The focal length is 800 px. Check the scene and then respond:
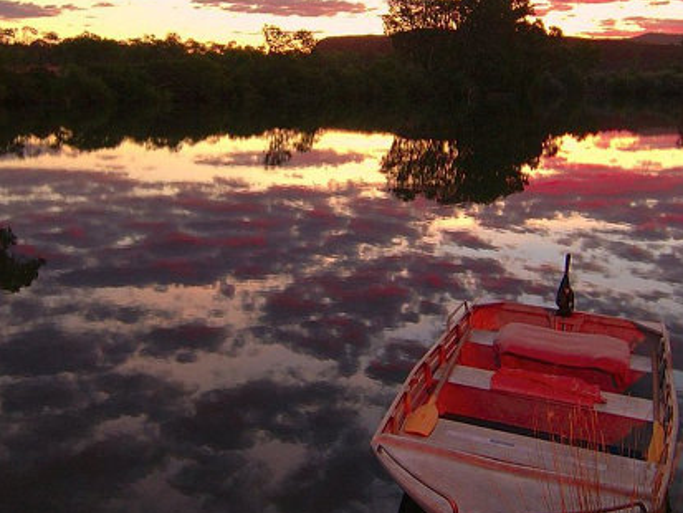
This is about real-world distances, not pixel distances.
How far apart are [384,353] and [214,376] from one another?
2289 mm

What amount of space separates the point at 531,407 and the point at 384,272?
7.22 m

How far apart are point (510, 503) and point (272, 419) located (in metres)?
3.58

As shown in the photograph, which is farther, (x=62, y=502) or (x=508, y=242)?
(x=508, y=242)

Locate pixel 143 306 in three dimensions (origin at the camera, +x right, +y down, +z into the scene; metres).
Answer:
(-3.10, 0.78, 12.66)

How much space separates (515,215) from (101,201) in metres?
11.0

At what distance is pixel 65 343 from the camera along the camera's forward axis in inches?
434

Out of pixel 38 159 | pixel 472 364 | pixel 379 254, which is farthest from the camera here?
pixel 38 159

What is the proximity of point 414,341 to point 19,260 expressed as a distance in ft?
27.1

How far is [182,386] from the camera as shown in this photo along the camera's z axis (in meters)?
9.59

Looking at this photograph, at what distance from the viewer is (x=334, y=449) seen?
26.5 ft

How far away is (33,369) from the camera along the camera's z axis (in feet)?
33.0

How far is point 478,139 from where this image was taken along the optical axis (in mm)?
42432

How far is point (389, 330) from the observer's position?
11662 mm

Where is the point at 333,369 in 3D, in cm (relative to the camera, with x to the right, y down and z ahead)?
(-10, 142, 1015)

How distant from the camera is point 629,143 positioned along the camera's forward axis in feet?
134

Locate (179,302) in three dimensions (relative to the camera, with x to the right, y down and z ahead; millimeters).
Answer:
(-2588, 716, 12939)

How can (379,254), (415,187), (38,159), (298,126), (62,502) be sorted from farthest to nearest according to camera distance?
(298,126) > (38,159) > (415,187) > (379,254) > (62,502)

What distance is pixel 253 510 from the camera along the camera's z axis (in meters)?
6.97

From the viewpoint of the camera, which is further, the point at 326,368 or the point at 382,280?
the point at 382,280

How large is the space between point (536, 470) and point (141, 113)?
56612 millimetres

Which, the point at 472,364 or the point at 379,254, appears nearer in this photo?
the point at 472,364

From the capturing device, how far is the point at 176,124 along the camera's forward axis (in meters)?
49.3
